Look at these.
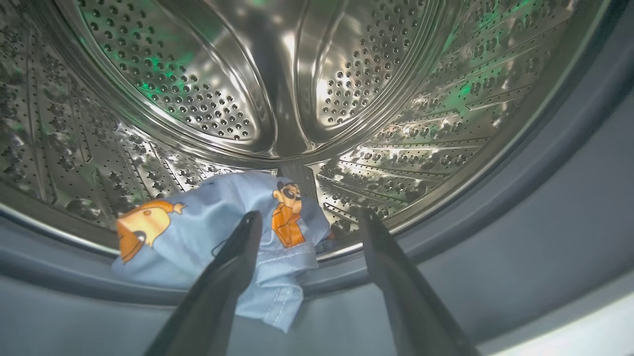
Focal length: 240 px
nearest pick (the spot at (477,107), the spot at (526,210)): The spot at (526,210).
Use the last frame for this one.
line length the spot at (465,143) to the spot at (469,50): 12.0 cm.
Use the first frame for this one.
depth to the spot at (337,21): 33.6 cm.
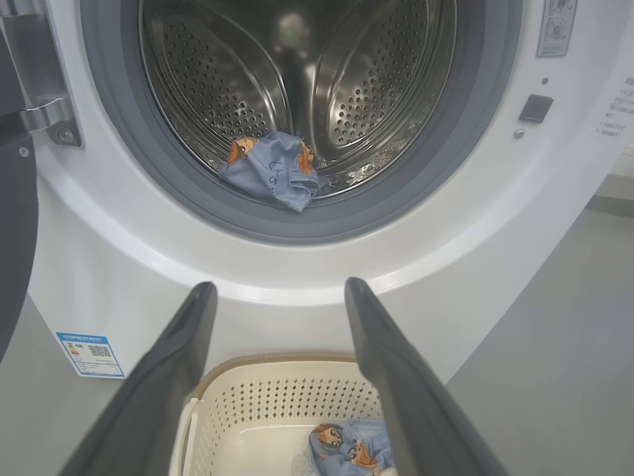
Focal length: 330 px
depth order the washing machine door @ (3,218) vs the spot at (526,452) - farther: The spot at (526,452).
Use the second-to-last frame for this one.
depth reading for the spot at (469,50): 29.2 cm.
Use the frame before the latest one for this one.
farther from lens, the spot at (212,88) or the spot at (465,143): The spot at (212,88).
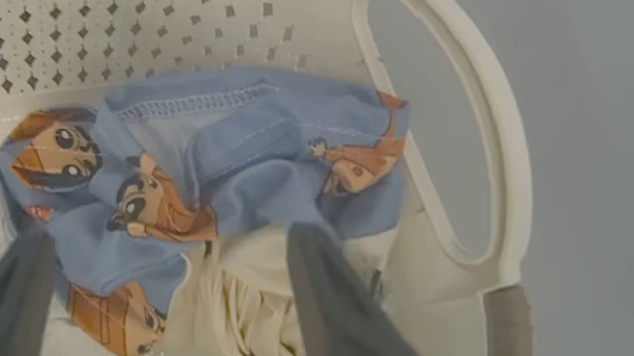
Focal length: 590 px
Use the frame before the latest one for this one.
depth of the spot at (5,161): 19.7 cm.
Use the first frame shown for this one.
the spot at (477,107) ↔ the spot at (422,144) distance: 7.6 cm.
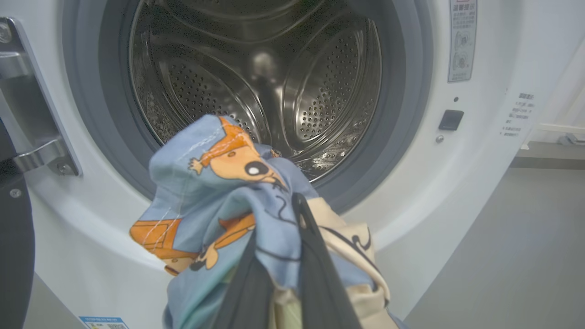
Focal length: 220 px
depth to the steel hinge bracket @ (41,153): 18.7 cm.
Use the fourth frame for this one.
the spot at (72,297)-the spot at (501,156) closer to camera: The spot at (501,156).
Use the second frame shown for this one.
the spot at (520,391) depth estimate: 60.8 cm.
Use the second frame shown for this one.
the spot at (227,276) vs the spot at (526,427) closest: The spot at (227,276).
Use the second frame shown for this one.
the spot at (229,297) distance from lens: 36.2 cm.
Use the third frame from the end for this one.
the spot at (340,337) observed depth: 41.7 cm.
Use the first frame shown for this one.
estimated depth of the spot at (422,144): 32.6 cm.
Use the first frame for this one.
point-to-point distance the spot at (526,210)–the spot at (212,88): 39.6 cm.
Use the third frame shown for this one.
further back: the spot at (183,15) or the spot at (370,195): The spot at (183,15).
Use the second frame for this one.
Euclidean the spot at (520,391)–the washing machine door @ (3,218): 76.5 cm.
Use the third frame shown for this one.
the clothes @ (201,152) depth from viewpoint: 16.9 cm.
